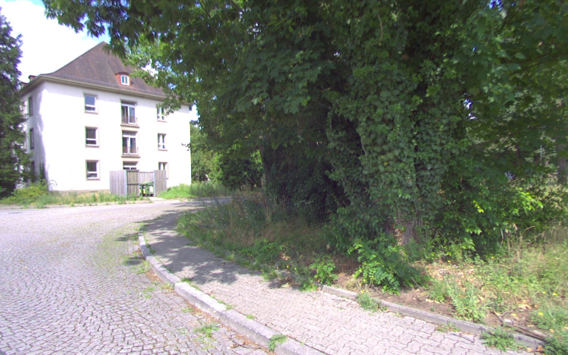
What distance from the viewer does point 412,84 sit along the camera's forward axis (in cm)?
463

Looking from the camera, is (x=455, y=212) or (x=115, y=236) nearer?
(x=455, y=212)

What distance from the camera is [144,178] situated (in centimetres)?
3520

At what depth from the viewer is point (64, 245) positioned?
8.93 meters

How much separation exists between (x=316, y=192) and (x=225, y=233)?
10.4 feet

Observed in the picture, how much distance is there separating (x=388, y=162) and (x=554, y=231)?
4.73 meters

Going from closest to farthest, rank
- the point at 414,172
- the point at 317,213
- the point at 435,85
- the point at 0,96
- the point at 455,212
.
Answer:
the point at 435,85
the point at 414,172
the point at 455,212
the point at 317,213
the point at 0,96

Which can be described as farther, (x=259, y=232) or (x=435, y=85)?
(x=259, y=232)

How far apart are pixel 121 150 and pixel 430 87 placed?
40451mm

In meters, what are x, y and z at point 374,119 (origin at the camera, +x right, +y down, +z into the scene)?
(1.20, -0.75, 4.70)

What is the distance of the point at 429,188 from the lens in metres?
5.11

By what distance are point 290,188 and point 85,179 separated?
33.3 meters

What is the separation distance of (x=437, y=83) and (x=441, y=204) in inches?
66.1

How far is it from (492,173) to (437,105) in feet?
7.14

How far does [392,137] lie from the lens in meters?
4.68

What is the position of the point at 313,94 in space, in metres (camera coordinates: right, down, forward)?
(0.39, -1.06, 4.60)

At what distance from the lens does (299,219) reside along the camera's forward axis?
9.60 m

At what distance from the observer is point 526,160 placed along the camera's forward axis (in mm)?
6811

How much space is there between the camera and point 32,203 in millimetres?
29319

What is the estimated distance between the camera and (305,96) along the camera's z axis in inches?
168

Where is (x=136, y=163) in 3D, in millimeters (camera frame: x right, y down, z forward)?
(-17602, -1579, 41072)

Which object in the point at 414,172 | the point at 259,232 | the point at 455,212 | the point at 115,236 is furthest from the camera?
the point at 115,236

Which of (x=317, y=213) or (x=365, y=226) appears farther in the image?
(x=317, y=213)
